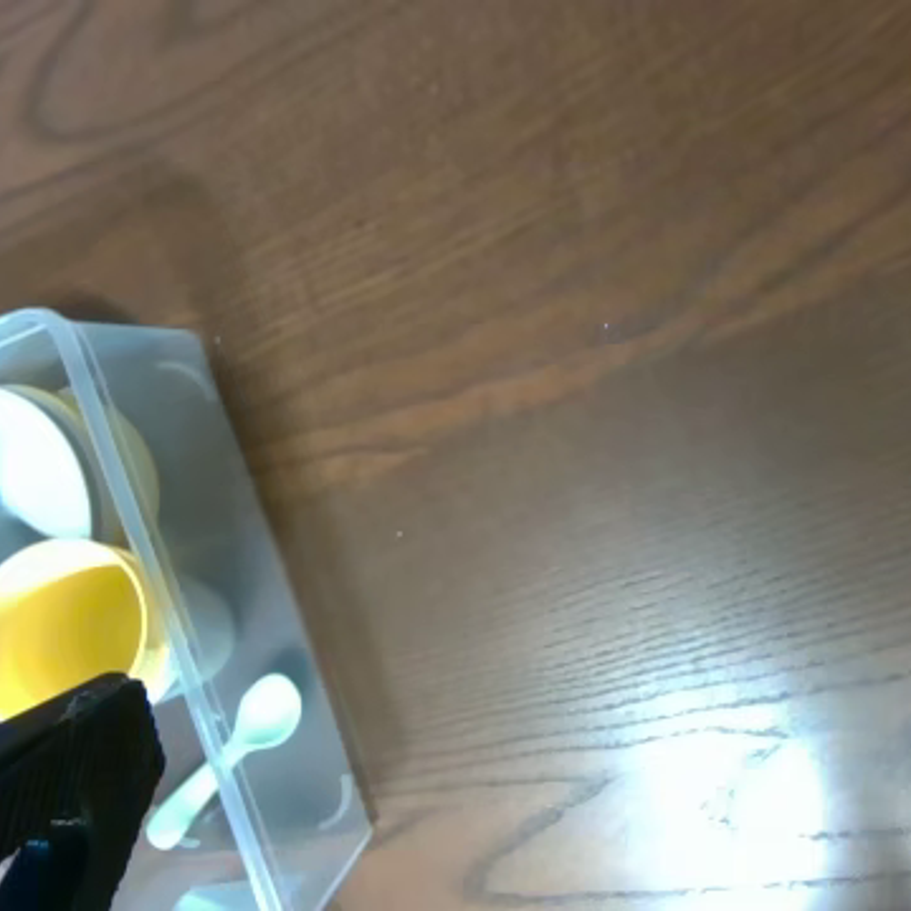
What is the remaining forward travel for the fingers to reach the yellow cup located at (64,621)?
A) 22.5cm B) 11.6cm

A) 22.5cm

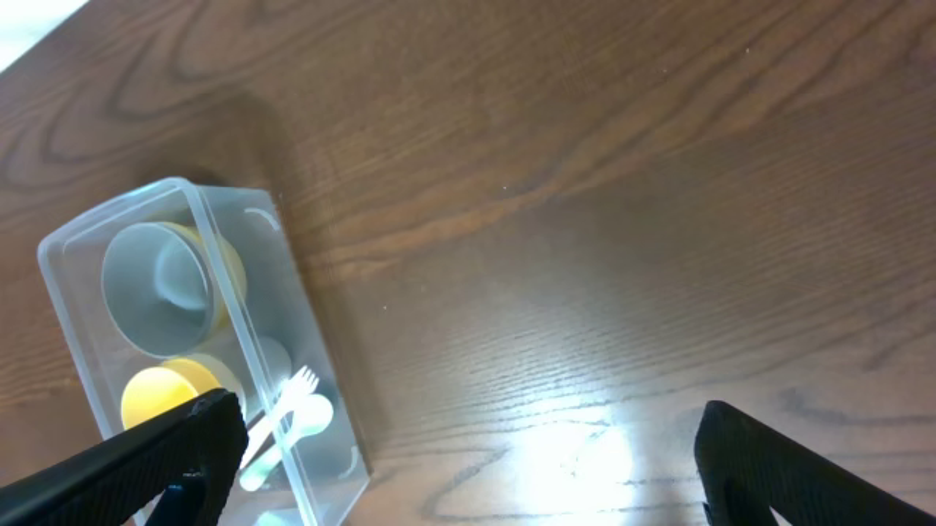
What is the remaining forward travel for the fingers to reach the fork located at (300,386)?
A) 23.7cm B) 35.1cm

A) 23.7cm

